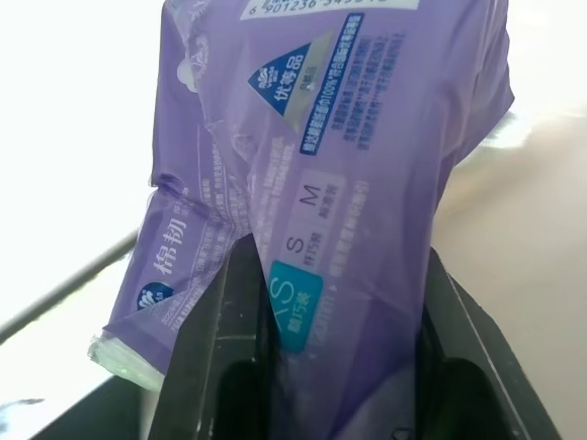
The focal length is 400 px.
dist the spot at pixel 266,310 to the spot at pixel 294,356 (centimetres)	0.8
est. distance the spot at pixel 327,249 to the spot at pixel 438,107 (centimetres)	2.8
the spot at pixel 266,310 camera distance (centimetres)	6.4
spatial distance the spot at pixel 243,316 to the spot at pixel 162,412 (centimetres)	1.7
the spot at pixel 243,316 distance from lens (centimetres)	6.0
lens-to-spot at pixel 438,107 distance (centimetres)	6.2
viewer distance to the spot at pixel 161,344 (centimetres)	8.9
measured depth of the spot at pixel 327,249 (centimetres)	6.1
